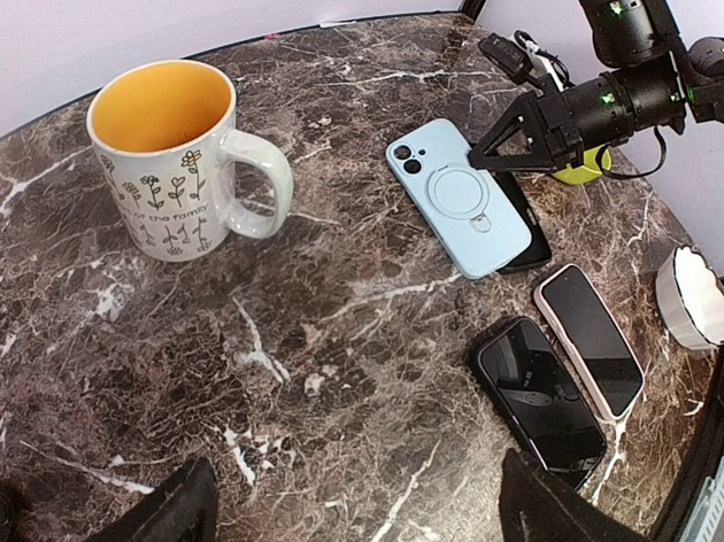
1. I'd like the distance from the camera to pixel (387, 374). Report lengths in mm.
274
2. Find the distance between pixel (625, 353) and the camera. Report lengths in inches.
12.8
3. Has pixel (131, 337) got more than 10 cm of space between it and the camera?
yes
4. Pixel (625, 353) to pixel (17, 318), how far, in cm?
53.1
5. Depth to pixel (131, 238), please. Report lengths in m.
0.269
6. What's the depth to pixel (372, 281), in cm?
30.6
